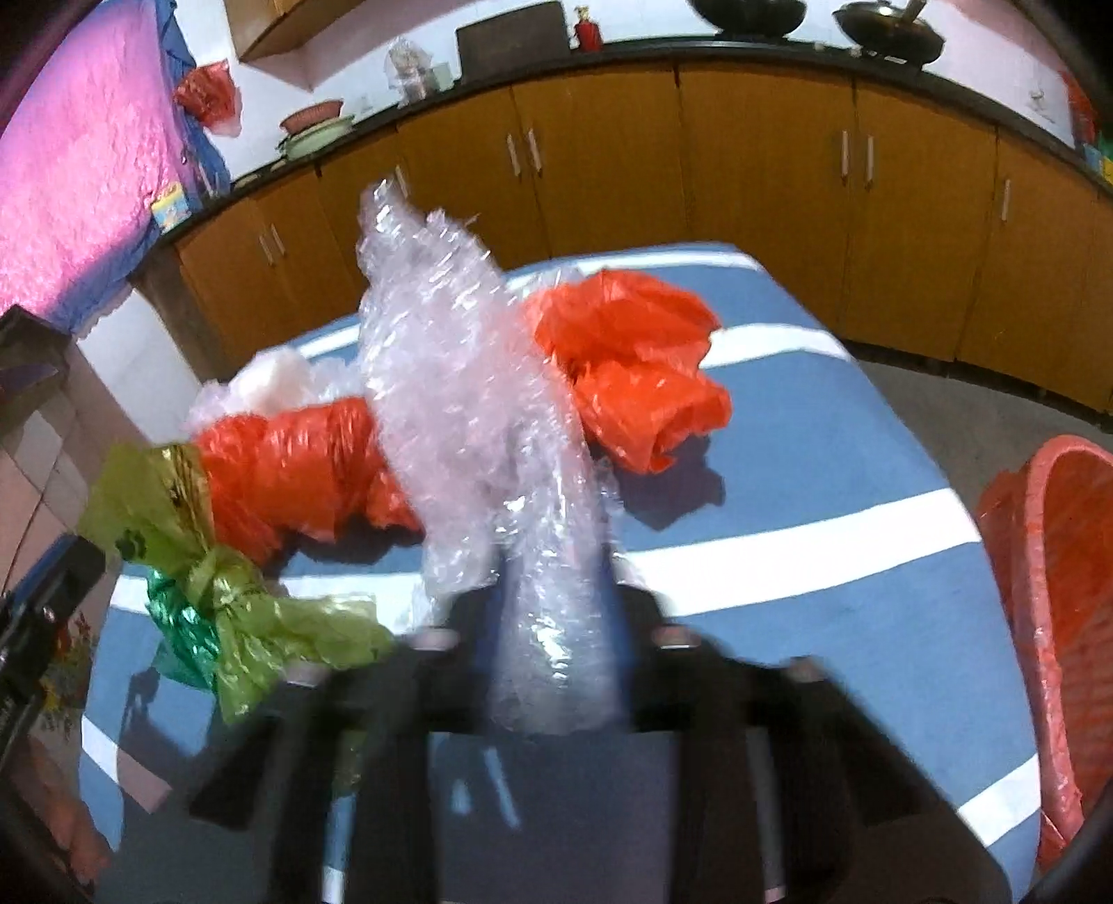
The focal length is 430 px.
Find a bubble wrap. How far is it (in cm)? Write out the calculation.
Pixel: (481, 437)
Edge pixels: (400, 481), (579, 427)
Size in pixels = √((579 − 400)² + (481 − 427)²) = 187 px
Actual size ≈ 5.2 cm
Depth = focal length × actual size ÷ size in pixels = 430 × 5.2 ÷ 187 = 12.0 cm
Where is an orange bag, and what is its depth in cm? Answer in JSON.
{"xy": [627, 337], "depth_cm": 13.3}
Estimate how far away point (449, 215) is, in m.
1.054
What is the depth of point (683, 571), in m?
0.147
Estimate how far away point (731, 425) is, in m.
0.188
